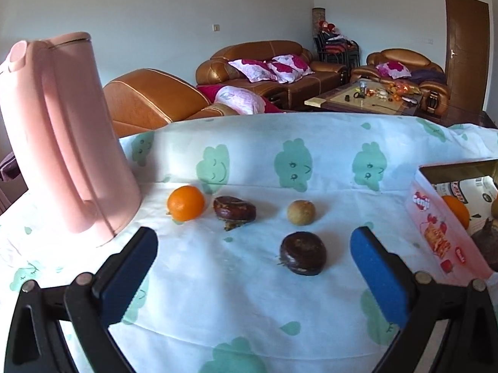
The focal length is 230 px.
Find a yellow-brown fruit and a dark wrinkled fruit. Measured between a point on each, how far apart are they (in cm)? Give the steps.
Yellow-brown fruit: at (300, 212), depth ≈ 20.9 cm
Dark wrinkled fruit: at (234, 208), depth ≈ 20.9 cm
Difference across the image ≈ 6.1 cm
Depth difference = 20.9 - 20.9 = 0.0 cm
Distance = √(difference across the image² + depth difference²) = √(6.1² + 0.0²) = 6.1 cm
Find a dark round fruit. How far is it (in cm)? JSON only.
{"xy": [302, 253], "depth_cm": 16.2}
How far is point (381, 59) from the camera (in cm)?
318.0
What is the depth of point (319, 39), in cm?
364.8
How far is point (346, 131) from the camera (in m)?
0.268
